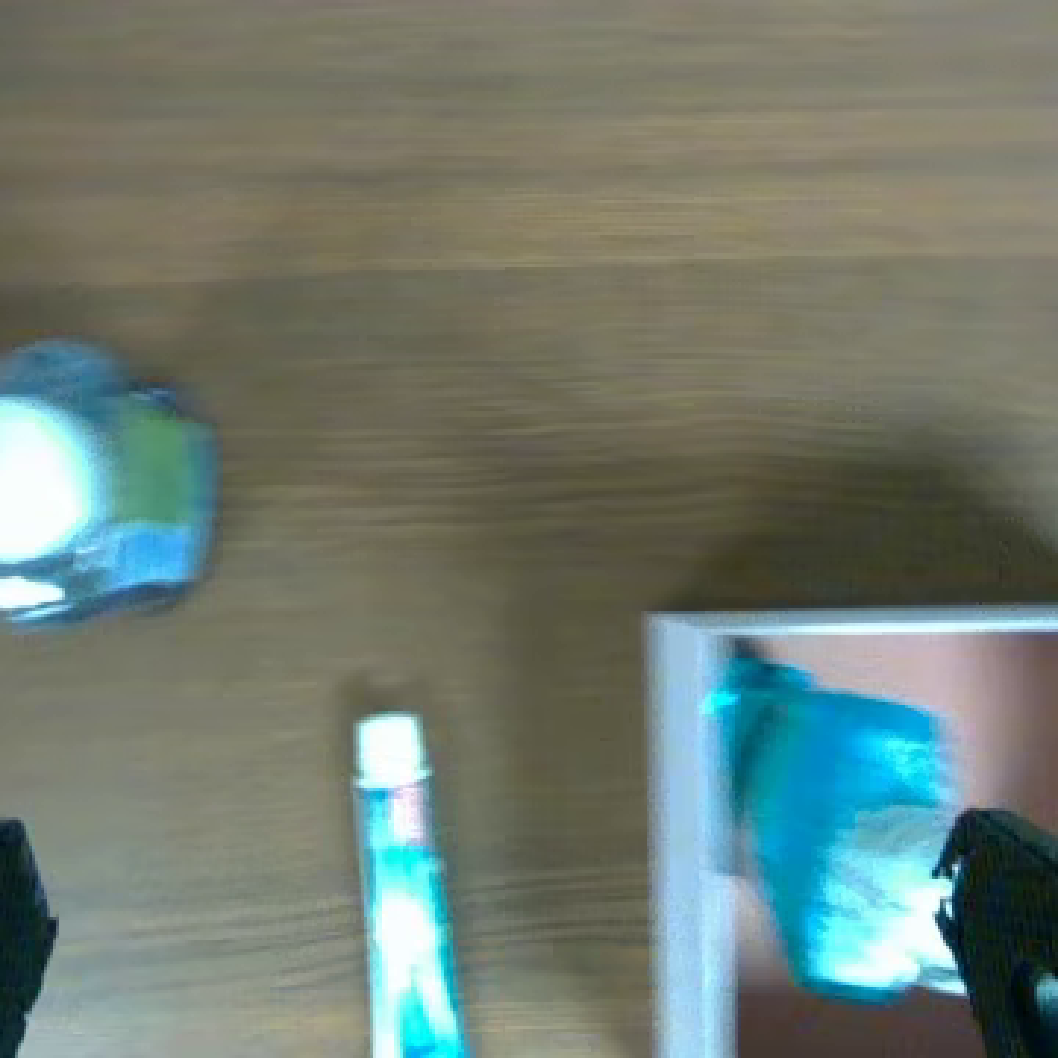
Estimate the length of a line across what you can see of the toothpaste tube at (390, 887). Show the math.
Actual span: about 2.8 cm
Opposite edges: (364, 889), (440, 884)
Apparent span = sqrt((440 - 364)^2 + (889 - 884)^2) = 76 px
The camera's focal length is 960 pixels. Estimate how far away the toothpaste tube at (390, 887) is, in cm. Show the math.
Distance from the camera = focal length * actual span / apparent span = 960 * 2.8 / 76 = 35.4 cm
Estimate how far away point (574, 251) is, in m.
0.374
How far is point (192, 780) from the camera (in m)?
0.362
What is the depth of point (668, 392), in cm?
37.2
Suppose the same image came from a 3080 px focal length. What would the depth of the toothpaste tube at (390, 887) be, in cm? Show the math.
Distance from the camera = focal length * actual span / apparent span = 3080 * 2.8 / 76 = 113.5 cm
